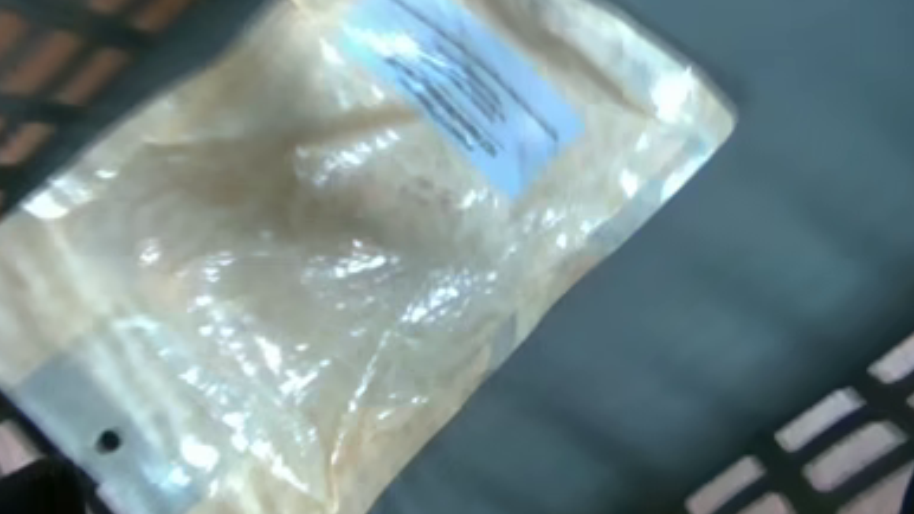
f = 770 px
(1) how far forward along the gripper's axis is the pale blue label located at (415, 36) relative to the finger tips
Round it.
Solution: about 17 cm
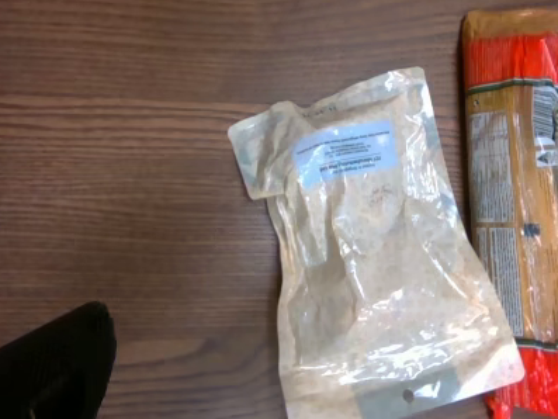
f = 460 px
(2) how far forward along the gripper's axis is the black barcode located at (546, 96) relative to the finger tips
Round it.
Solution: about 23 cm
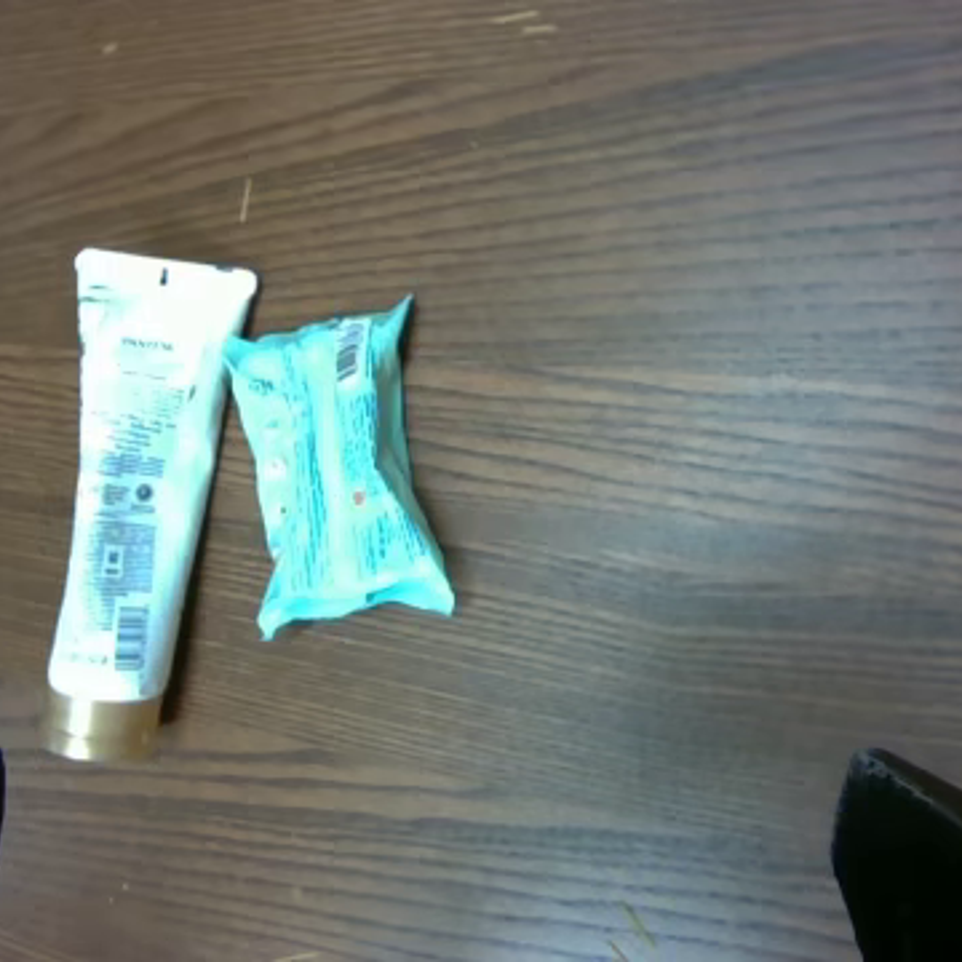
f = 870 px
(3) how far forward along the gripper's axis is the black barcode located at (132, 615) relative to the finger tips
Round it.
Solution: about 22 cm
